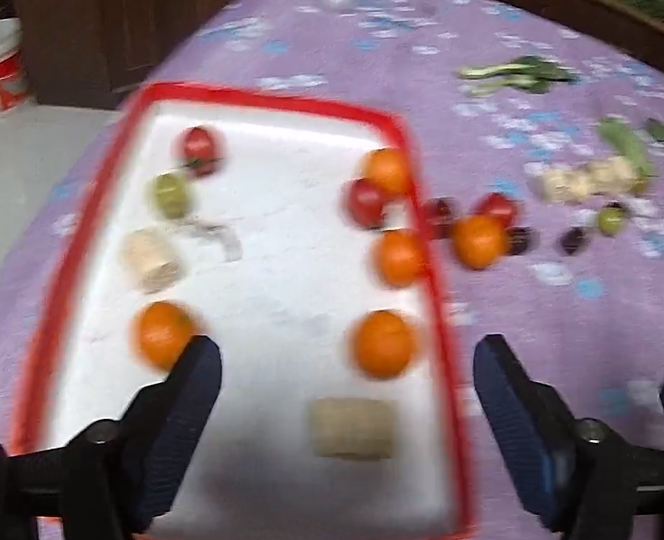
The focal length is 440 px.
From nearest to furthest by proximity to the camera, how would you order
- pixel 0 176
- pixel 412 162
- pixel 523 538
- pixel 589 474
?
pixel 589 474 → pixel 523 538 → pixel 412 162 → pixel 0 176

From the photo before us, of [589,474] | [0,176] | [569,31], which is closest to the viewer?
[589,474]

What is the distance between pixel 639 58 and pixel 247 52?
1541 millimetres

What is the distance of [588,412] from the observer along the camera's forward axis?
23.4 cm

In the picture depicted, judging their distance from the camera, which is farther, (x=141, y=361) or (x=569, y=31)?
(x=569, y=31)

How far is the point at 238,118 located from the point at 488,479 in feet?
0.986

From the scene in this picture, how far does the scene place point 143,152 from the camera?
29.3cm

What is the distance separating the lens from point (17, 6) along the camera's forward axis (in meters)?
1.089

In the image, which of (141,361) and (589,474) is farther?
(141,361)

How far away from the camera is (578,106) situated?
1.524 feet

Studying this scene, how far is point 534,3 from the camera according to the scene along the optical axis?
1.132 m

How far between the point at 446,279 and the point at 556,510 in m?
0.225

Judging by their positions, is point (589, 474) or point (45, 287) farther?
point (45, 287)

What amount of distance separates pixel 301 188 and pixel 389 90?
0.587ft

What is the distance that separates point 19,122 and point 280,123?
168.1cm

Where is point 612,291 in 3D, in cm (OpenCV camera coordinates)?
(21.7, 2.2, 29.6)

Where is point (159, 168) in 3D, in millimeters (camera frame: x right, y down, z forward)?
(-121, -68, 288)

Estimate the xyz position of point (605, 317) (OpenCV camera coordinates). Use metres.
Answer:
(0.199, 0.040, 0.280)

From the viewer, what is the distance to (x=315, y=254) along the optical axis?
0.272 m

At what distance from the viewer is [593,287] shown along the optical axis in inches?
11.67

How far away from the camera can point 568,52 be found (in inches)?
22.65

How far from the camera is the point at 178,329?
7.59 inches

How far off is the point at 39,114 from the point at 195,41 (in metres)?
1.485
